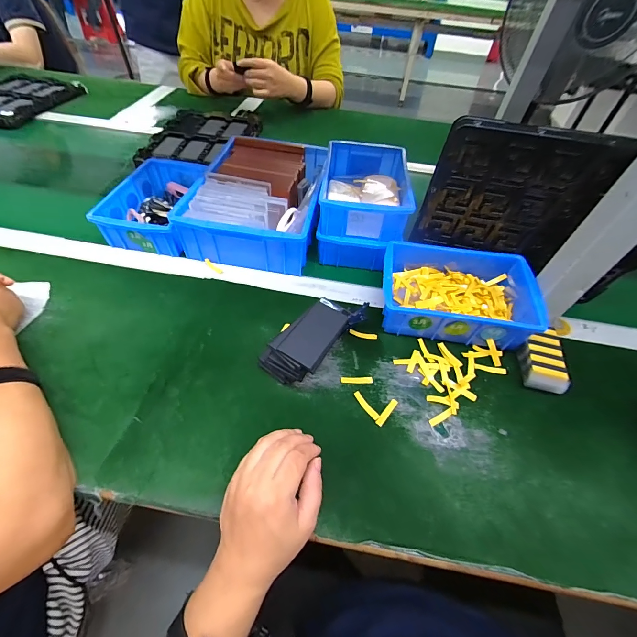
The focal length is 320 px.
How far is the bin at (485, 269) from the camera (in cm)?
45.2
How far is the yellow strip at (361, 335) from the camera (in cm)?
43.7
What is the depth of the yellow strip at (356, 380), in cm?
39.1
